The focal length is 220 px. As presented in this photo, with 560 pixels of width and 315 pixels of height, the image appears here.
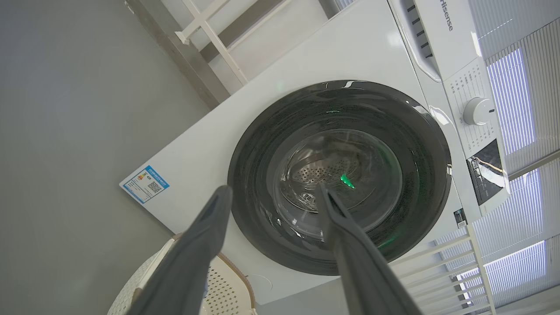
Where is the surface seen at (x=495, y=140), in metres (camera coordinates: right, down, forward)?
(0.436, -0.025, 0.418)

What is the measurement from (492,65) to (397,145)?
1.07 meters

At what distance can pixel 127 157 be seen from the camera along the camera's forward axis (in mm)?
568

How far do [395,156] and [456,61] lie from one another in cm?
19.5

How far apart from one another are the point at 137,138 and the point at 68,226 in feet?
0.96

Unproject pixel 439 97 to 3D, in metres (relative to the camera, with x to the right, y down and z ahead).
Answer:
(0.289, -0.099, 0.383)

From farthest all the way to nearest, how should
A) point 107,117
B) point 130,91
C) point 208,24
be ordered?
point 208,24 → point 130,91 → point 107,117

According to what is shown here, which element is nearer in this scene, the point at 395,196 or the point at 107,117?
the point at 395,196

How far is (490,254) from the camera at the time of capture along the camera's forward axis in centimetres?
138.3

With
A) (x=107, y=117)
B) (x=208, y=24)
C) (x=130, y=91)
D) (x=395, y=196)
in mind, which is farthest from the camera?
(x=208, y=24)

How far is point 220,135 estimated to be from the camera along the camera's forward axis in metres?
0.43

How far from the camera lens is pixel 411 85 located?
37.3 cm

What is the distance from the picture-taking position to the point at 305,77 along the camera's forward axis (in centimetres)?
37.3

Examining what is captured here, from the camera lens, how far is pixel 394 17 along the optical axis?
32.9 cm

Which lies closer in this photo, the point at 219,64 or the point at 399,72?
the point at 399,72

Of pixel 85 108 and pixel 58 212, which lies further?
pixel 85 108

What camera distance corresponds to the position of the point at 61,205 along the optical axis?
15.60 inches

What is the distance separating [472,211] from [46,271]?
2.801 ft

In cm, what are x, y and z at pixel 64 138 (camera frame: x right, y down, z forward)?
(-46.4, -3.1, 45.9)

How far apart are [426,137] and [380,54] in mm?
169

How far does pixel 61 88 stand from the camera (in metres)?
0.51

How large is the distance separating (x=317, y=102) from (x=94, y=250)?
50.2 cm

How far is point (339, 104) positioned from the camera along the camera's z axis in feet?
1.23
